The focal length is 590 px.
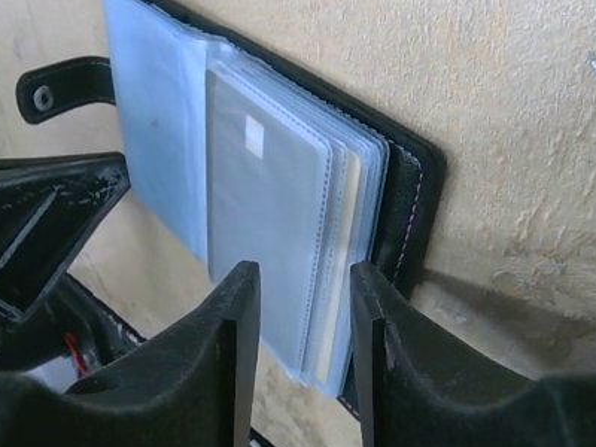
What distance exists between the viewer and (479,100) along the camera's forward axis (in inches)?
4.59

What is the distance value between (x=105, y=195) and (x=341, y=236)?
148 mm

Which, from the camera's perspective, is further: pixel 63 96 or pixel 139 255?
pixel 139 255

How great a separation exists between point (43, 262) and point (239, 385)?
18.1cm

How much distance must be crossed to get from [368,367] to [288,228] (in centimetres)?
6.9

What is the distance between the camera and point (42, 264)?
9.88 inches

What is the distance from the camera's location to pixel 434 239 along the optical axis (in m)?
0.141

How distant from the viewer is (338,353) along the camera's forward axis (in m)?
0.174

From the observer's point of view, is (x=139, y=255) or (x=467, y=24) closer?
(x=467, y=24)

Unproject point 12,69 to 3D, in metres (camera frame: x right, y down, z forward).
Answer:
(-0.191, -0.103, 0.391)

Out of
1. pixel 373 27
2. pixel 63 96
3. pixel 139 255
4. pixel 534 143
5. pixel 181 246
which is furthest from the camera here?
pixel 139 255

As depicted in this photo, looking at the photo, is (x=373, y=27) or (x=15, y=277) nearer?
(x=373, y=27)

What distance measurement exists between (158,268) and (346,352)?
161 mm

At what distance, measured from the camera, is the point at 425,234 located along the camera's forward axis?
0.456 feet

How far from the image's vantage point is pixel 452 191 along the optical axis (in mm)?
131

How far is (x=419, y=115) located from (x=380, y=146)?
1.1 centimetres

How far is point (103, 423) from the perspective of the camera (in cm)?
4.5

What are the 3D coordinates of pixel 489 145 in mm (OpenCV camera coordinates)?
(39, -16, 118)

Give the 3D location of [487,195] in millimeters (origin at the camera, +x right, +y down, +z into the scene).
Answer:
(40, -6, 124)

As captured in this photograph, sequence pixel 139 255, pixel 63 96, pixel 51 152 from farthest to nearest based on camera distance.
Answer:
pixel 51 152 > pixel 139 255 > pixel 63 96

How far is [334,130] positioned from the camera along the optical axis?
0.140 m

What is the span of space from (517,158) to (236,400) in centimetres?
7.0

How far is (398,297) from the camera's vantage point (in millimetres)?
115
